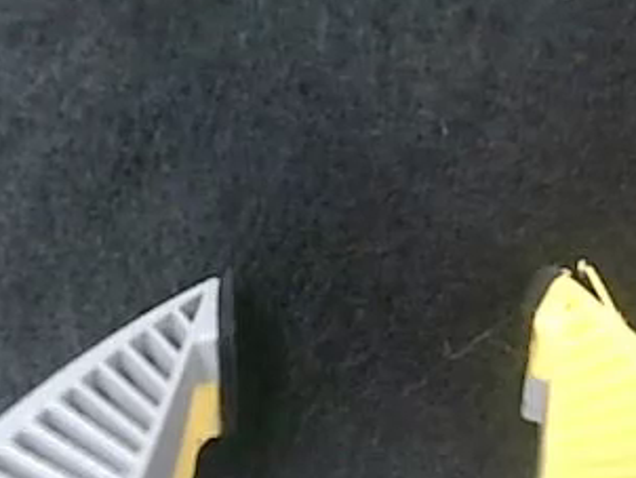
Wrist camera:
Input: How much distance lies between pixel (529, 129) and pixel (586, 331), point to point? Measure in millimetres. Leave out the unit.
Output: 35
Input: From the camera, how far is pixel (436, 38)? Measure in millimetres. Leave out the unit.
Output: 136
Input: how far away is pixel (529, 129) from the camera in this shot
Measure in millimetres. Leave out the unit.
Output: 140
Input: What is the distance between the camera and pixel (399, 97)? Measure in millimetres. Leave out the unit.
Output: 137
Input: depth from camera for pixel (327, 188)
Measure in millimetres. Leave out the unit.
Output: 139
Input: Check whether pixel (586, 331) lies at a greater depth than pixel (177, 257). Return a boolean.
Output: False
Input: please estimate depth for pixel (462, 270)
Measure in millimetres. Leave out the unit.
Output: 143
